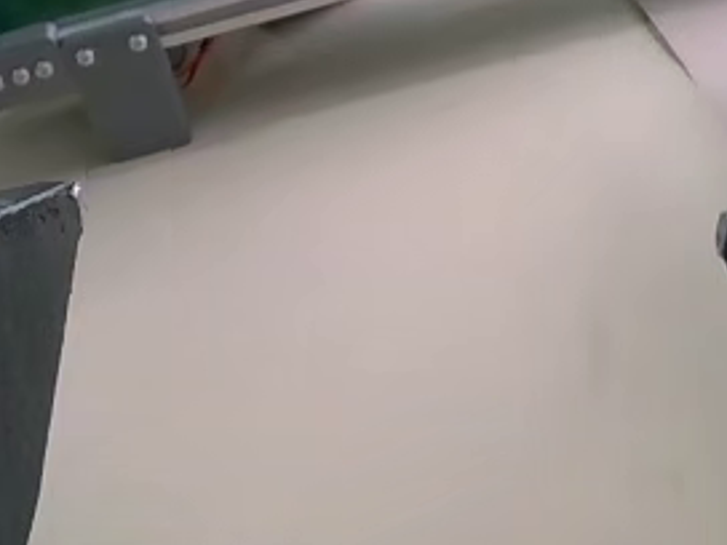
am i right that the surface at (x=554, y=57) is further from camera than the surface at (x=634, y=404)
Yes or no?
yes
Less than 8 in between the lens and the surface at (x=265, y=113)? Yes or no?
no
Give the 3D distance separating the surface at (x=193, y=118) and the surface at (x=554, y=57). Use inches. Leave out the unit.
6.5
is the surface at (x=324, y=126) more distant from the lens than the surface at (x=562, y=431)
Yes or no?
yes
